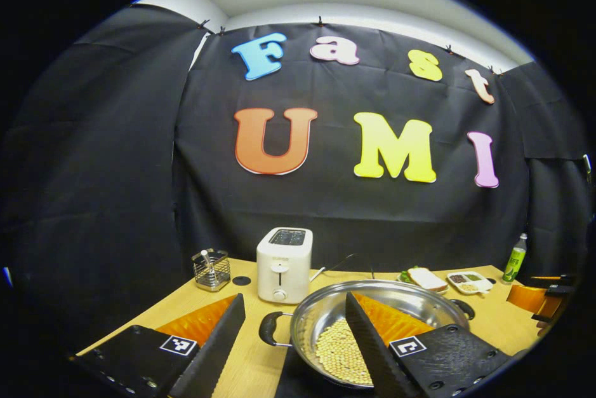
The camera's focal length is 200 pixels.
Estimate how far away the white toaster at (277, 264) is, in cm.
44.5
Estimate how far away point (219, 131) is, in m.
0.717
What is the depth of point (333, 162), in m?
0.730
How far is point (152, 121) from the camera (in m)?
0.564
